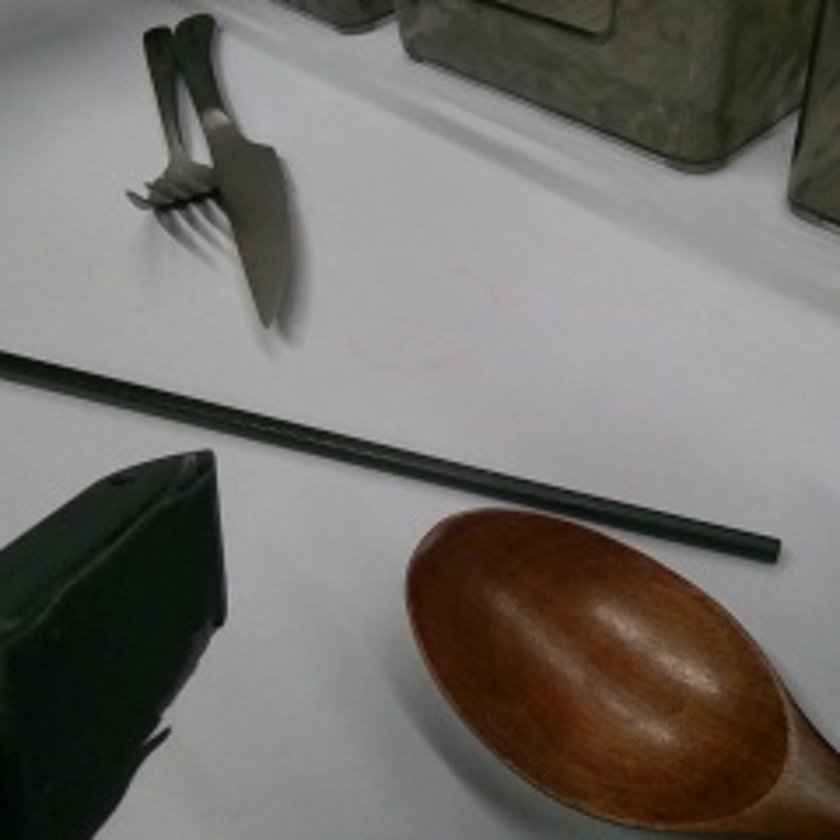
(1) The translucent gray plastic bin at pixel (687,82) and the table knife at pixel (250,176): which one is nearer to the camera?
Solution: The translucent gray plastic bin
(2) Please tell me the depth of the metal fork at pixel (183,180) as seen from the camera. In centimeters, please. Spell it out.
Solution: Twenty-five centimetres
